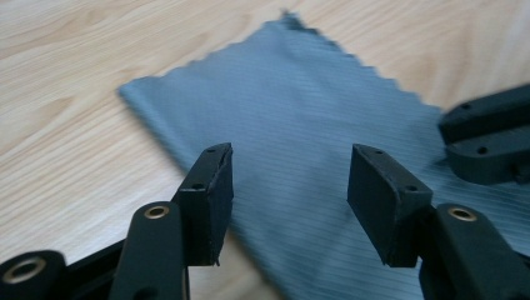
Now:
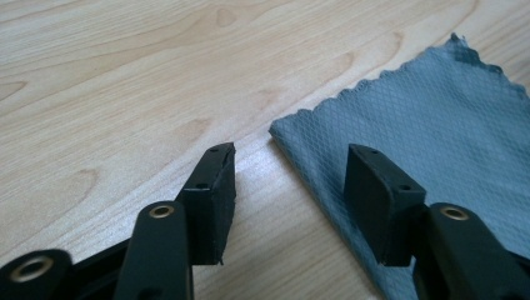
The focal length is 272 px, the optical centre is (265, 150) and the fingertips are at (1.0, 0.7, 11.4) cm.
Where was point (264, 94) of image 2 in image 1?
[124, 72]
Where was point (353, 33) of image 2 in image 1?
[207, 18]
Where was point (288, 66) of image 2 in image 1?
[147, 49]
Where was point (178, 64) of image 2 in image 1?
[47, 57]
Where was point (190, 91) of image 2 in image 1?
[57, 77]
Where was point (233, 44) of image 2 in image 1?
[100, 37]
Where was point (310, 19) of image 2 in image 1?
[172, 11]
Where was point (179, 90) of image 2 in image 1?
[46, 77]
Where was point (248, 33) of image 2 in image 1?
[115, 27]
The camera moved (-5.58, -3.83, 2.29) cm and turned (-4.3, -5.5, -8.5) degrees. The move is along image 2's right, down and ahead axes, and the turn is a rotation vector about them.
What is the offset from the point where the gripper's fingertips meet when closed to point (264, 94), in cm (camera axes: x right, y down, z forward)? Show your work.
In image 1: (124, 72)
Lens distortion: small
With the camera's turn undone = (124, 72) rotated by (4.3, 5.5, 8.5) degrees = (166, 35)
Parallax in x = 166 - 264 = -98 px
Pixels from centre = 166 - 265 = -99 px
Depth = (focal length * move right - pixels from centre * move ahead) / parallax = (272 * (-5.58) - (-99) * 2.29) / (-98) = (-1517.76 - (-226.71)) / (-98) = -1291.05 / (-98) = 13.2 cm
Right of the camera = (x - centre x) * depth / focal length = (264 - 265) * 13.2 / 272 = 0.0 cm
Down from the camera = (y - centre y) * depth / focal length = (94 - 150) * 13.2 / 272 = -2.7 cm
Offset = (right, down, depth) - fingertips = (0.0, -2.7, 13.2) - (1.0, 0.7, 11.4) = (-1.0, -3.4, 1.8) cm
Would the fingertips close on that exact spot? no
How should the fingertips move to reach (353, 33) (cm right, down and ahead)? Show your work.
In image 1: (207, 18)
Lens distortion: small
With the camera's turn undone = (207, 18) rotated by (4.3, 5.5, 8.5) degrees = (254, -12)
Parallax in x = 254 - 353 = -99 px
Pixels from centre = 254 - 265 = -11 px
Depth = (focal length * move right - pixels from centre * move ahead) / parallax = (272 * (-5.58) - (-11) * 2.29) / (-99) = (-1517.76 - (-25.19)) / (-99) = -1492.57 / (-99) = 15.1 cm
Right of the camera = (x - centre x) * depth / focal length = (353 - 265) * 15.1 / 272 = 4.9 cm
Down from the camera = (y - centre y) * depth / focal length = (33 - 150) * 15.1 / 272 = -6.5 cm
Offset = (right, down, depth) - fingertips = (4.9, -6.5, 15.1) - (1.0, 0.7, 11.4) = (3.9, -7.2, 3.7) cm
Would the fingertips close on that exact spot? no
